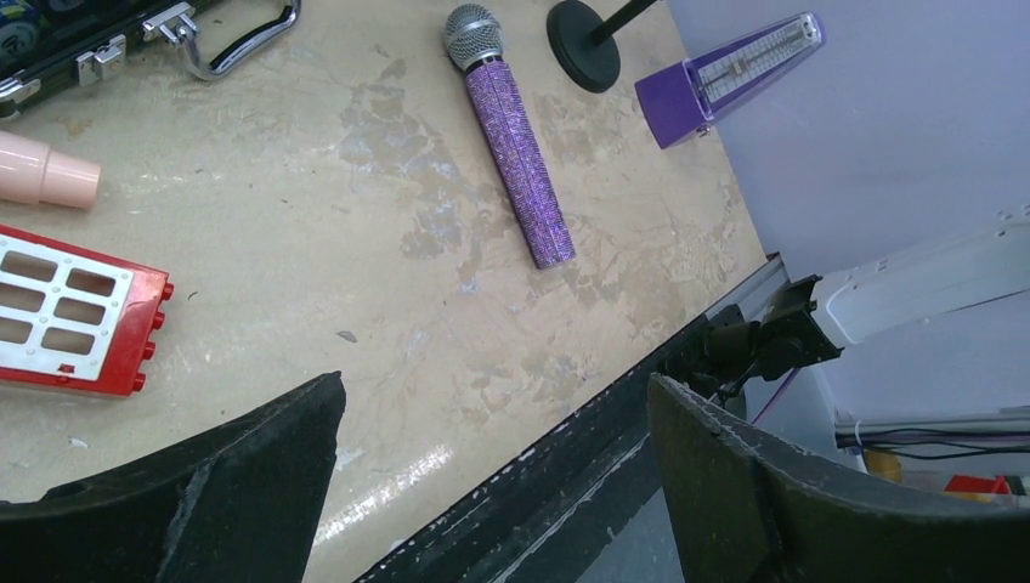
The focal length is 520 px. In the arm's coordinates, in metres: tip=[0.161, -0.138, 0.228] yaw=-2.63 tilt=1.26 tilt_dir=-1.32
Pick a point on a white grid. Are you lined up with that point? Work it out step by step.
White grid: at (33, 352)
Going straight down, the gripper lands at: (276, 427)
Error right in the image: about -0.112 m
Error up in the image: about 0.023 m
Image right, in the arm's axes = (cos(yaw), sin(yaw)) = (cos(-2.63), sin(-2.63)) = (-0.872, -0.490)
Image up, in the arm's axes = (-sin(yaw), cos(yaw)) = (0.490, -0.872)
Move = error right * image right + error up * image up = -0.112 * (-0.872, -0.490) + 0.023 * (0.490, -0.872) = (0.109, 0.035) m
New position = tip + move = (0.161, -0.138) + (0.109, 0.035) = (0.270, -0.103) m
Distance to move = sqrt(0.109^2 + 0.035^2) = 0.114 m
Lined up (within 0.02 m)? 0.114 >= 0.02, so no
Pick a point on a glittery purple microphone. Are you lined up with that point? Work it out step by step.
Glittery purple microphone: at (474, 41)
Going straight down, the gripper lands at: (276, 427)
Error right in the image: about 0.100 m
Error up in the image: about 0.320 m
Image right, in the arm's axes = (cos(yaw), sin(yaw)) = (cos(-2.63), sin(-2.63)) = (-0.872, -0.490)
Image up, in the arm's axes = (-sin(yaw), cos(yaw)) = (0.490, -0.872)
Move = error right * image right + error up * image up = 0.100 * (-0.872, -0.490) + 0.320 * (0.490, -0.872) = (0.070, -0.328) m
New position = tip + move = (0.161, -0.138) + (0.070, -0.328) = (0.231, -0.466) m
Distance to move = sqrt(0.070^2 + (-0.328)^2) = 0.335 m
Lined up (within 0.02 m)? 0.335 >= 0.02, so no
